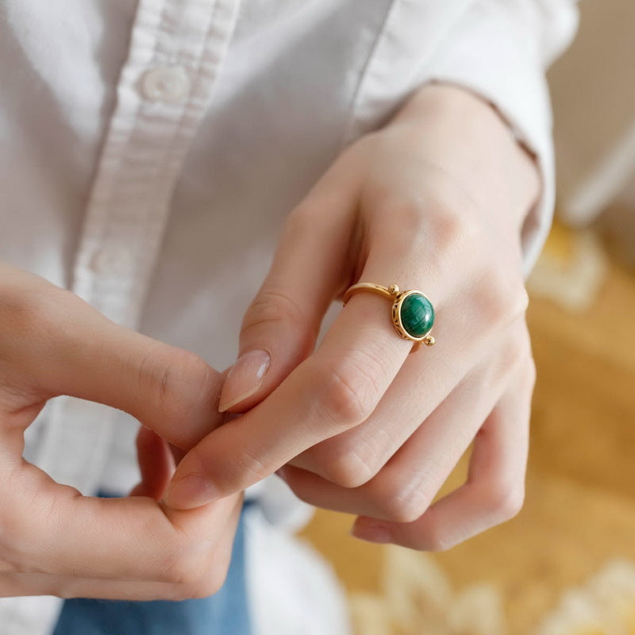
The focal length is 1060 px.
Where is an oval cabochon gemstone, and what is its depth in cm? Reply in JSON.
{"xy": [417, 314], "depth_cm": 24.4}
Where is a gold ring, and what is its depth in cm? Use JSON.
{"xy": [403, 310], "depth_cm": 24.3}
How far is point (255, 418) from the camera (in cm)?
24.2
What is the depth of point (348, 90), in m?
0.308
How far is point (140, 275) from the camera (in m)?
0.328
